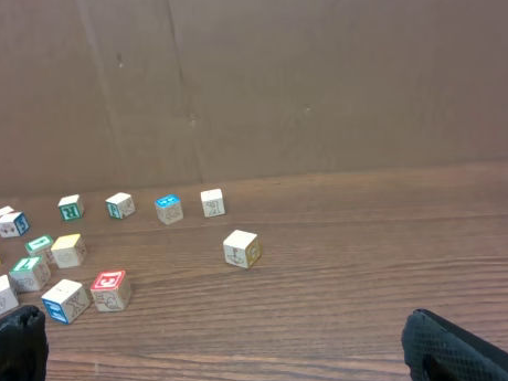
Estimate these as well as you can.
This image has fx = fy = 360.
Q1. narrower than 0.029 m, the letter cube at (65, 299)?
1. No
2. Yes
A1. 1. No

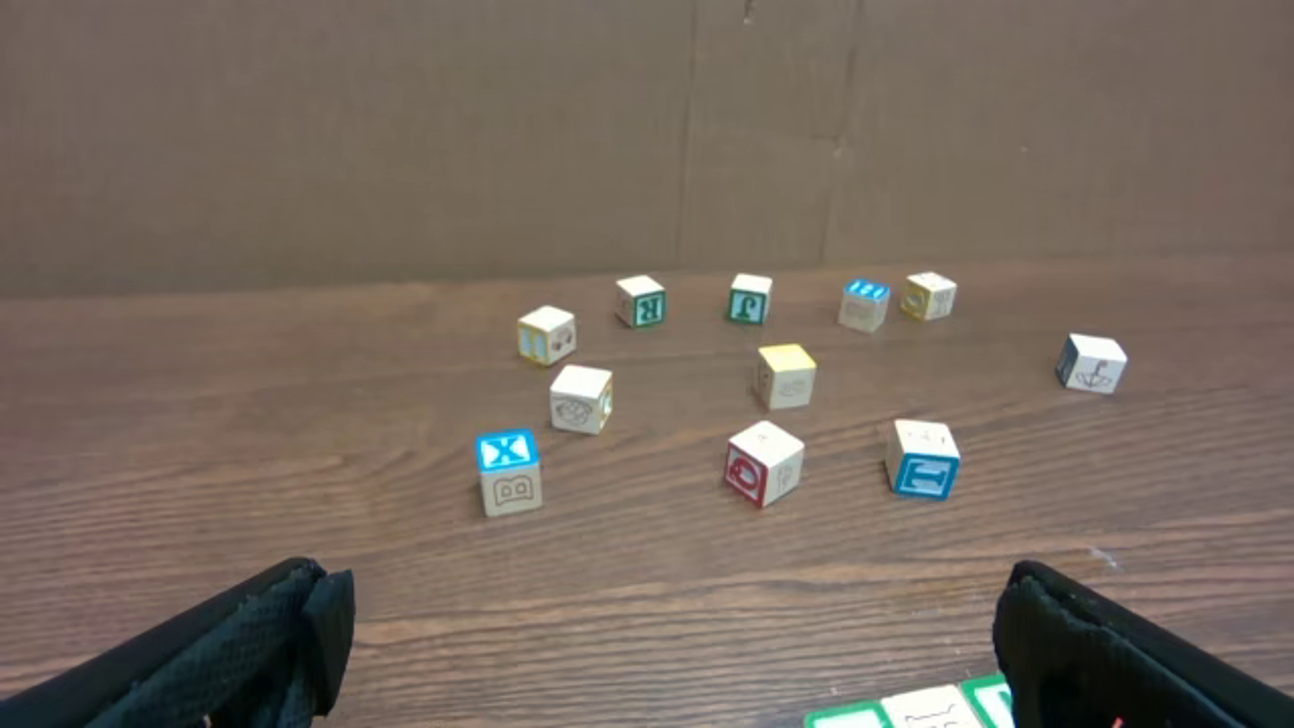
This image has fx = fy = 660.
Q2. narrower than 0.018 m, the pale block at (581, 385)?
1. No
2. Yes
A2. 1. No

